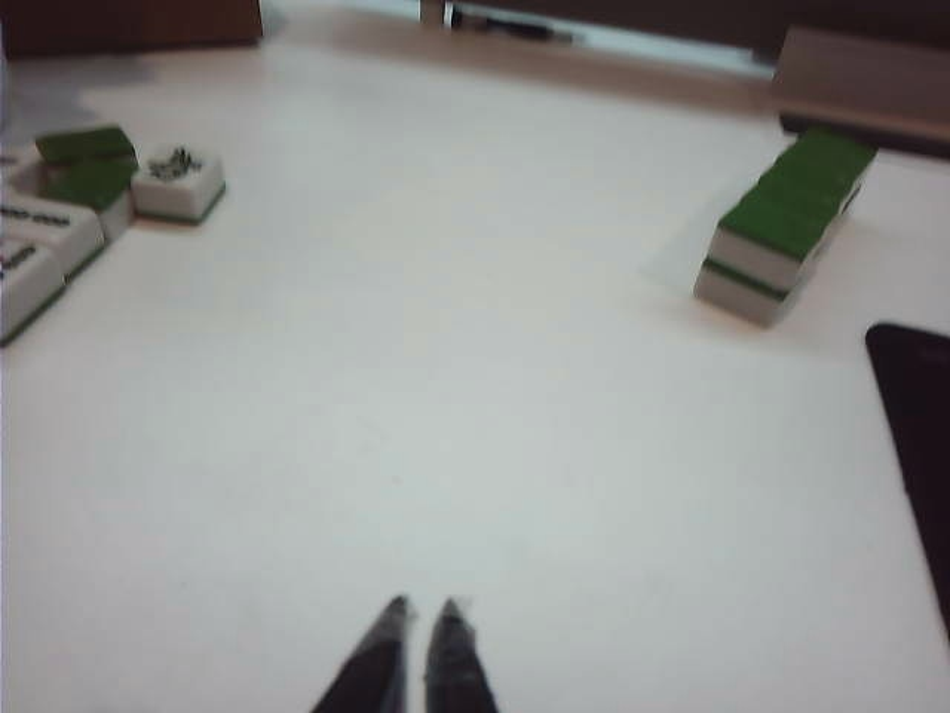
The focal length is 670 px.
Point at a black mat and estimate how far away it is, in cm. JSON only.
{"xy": [912, 446], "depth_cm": 28.5}
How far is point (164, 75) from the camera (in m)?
0.50
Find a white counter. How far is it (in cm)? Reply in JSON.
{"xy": [447, 372], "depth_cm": 29.4}
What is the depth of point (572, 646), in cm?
20.7
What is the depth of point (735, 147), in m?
0.51
